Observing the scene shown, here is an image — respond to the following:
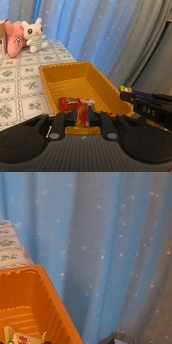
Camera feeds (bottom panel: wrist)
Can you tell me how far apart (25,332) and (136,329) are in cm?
96.0

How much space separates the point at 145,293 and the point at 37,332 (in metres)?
0.834

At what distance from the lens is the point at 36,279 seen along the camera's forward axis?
37.6cm

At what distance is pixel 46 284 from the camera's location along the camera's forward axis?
0.347 m

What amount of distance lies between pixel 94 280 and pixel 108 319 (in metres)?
0.280

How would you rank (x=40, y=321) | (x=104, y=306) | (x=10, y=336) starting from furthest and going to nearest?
(x=104, y=306)
(x=40, y=321)
(x=10, y=336)

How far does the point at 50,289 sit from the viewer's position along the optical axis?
33.7 cm

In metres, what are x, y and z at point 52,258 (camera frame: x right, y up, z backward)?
(-0.129, -0.004, -0.916)

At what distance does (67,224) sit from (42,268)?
0.502 meters

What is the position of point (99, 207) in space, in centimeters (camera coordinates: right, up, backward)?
(5.3, 17.4, -80.3)

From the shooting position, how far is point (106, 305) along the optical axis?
1.068 m

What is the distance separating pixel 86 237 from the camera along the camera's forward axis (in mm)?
872

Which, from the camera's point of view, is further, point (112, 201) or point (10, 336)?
point (112, 201)

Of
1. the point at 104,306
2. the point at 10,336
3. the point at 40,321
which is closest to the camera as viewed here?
the point at 10,336

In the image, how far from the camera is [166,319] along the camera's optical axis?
107.4cm

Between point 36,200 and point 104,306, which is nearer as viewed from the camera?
point 36,200

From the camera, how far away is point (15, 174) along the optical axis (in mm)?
740

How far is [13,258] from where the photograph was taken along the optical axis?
1.695 ft

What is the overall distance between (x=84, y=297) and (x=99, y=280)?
10.7 cm

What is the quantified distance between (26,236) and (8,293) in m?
0.506

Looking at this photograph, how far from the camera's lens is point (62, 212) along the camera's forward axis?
840mm

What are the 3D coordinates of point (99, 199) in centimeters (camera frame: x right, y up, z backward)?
(5.2, 19.7, -79.4)

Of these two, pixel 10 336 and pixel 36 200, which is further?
pixel 36 200
